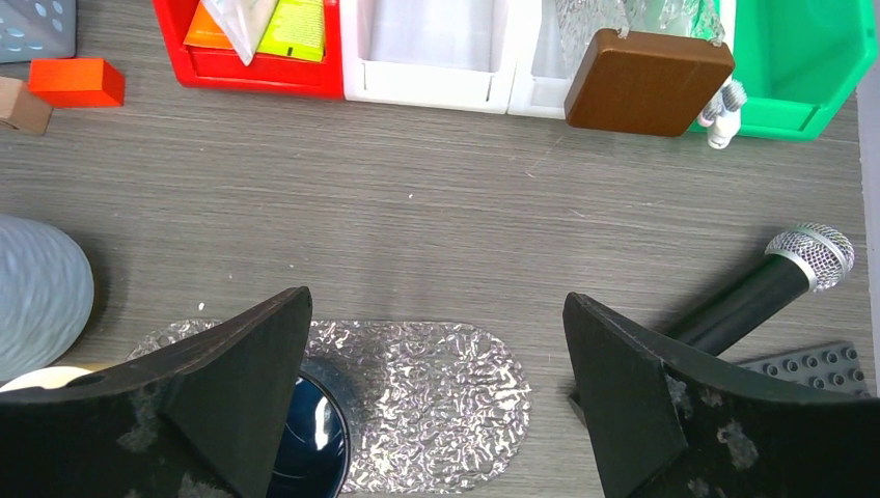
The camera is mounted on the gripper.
The small orange block is to the right of the end effector, true?
Answer:
No.
Is the gripper's aim off the white bin at (429, 49) by no more than 30 millimetres?
Answer:
No.
The distance from the gripper fingertips to the red bin at (209, 67) is what? In mm, please. Reply in plain English.
Answer:
276 millimetres, roughly.
Tell me how much farther the gripper must advance to line up with the small orange block. In mm, please. Reply in plain English.
Answer:
Around 215 millimetres forward.
